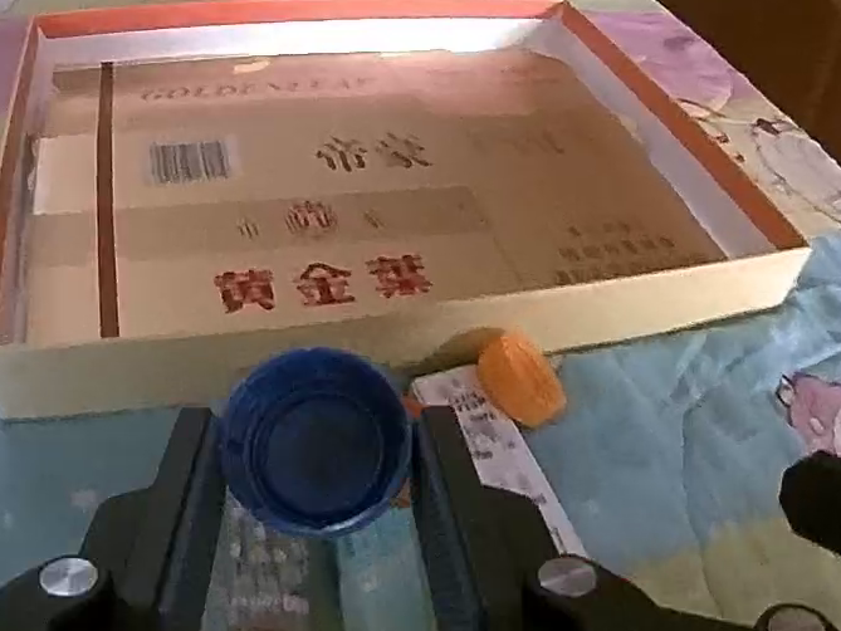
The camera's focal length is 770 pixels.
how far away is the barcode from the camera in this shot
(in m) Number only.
0.313

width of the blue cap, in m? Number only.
0.029

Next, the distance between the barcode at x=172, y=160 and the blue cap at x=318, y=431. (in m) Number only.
0.215

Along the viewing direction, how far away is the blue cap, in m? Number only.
0.115

